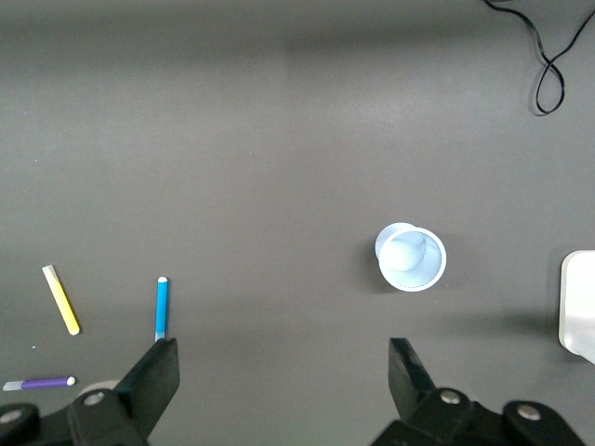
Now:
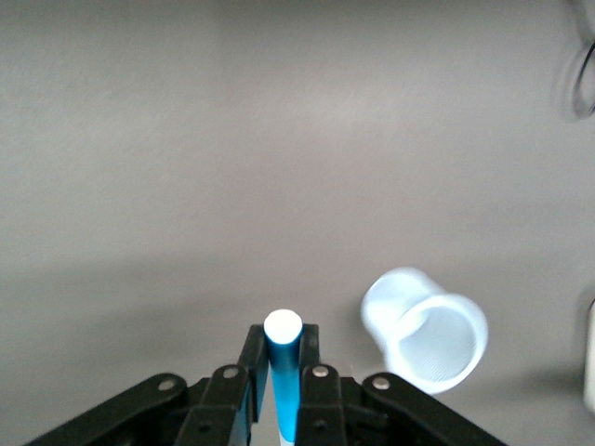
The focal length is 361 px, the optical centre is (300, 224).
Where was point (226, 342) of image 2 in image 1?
[280, 262]
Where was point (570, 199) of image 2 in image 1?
[539, 176]
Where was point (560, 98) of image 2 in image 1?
[527, 101]
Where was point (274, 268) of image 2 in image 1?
[314, 214]
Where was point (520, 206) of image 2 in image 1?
[496, 180]
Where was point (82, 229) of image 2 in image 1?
[200, 182]
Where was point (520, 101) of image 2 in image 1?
[494, 104]
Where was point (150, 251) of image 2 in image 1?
[238, 198]
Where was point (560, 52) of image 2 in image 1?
[525, 69]
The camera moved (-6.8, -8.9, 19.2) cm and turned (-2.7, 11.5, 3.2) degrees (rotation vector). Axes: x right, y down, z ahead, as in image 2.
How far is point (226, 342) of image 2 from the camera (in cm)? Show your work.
Same point in image 1: (280, 262)
Lens distortion: small
With the camera's turn undone = (280, 262) rotated by (2.7, -11.5, -3.2) degrees = (208, 249)
Parallax in y = 249 − 342 = -93 px
Pixels from centre = 249 − 224 = 25 px
Depth = (focal length × move down − pixels from centre × move ahead) / parallax = (361 × (-8.9) − 25 × 19.2) / (-93) = (-3212.9 − 480) / (-93) = -3692.9 / (-93) = 39.7 cm
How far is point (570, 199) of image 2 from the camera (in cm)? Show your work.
Same point in image 1: (539, 176)
Lens distortion: small
With the camera's turn undone = (539, 176) rotated by (2.7, -11.5, -3.2) degrees = (444, 154)
Parallax in x = 444 − 570 = -126 px
Pixels from centre = 444 − 300 = 144 px
Depth = (focal length × move right − pixels from centre × move ahead) / parallax = (361 × (-6.8) − 144 × 19.2) / (-126) = (-2454.8 − 2764.8) / (-126) = -5219.6 / (-126) = 41.4 cm
